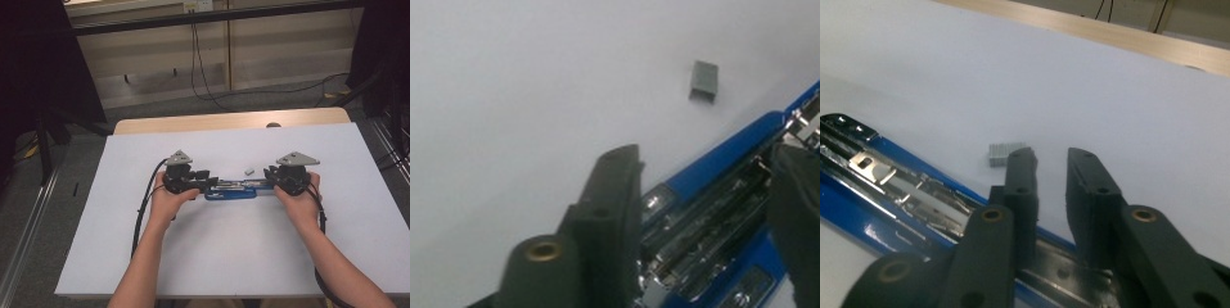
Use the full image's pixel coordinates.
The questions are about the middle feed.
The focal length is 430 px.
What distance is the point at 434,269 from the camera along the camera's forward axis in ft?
0.472

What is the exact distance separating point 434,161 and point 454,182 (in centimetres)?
1.3

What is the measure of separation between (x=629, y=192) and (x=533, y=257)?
2.3 cm

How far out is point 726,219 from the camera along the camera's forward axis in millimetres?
135

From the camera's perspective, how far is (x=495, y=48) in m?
0.218

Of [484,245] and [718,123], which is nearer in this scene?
[484,245]

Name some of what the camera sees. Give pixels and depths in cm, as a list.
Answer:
- stapler (740, 214): 13.8 cm

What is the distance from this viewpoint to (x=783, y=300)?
0.149m

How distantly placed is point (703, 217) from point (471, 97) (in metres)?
0.117

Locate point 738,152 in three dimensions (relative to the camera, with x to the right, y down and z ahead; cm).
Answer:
(5.1, 0.0, 17.2)

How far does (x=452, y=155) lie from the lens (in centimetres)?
17.4

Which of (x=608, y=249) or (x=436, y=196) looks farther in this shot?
(x=436, y=196)

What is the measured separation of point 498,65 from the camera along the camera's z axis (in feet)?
0.689

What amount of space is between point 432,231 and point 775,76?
0.191 meters

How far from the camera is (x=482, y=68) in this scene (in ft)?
0.681

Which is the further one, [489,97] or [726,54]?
[726,54]

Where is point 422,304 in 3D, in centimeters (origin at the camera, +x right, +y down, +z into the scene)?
(-5.8, 4.6, 13.6)

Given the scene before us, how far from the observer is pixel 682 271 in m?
0.120
